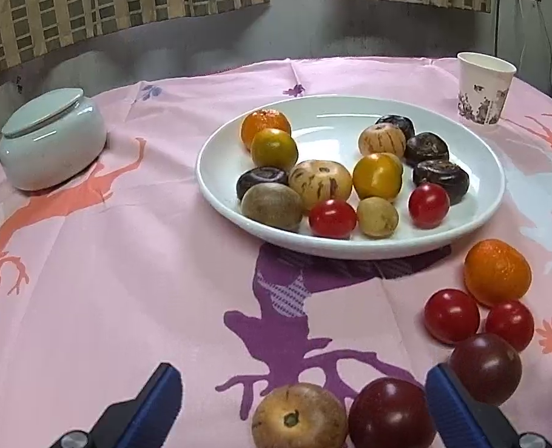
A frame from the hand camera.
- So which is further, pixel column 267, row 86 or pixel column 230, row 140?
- Pixel column 267, row 86
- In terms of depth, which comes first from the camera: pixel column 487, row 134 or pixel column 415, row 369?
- Pixel column 415, row 369
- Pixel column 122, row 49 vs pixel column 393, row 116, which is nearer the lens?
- Pixel column 393, row 116
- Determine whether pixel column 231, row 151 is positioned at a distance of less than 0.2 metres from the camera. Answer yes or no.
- No
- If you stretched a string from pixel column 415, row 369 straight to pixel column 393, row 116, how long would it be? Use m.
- 0.261 metres
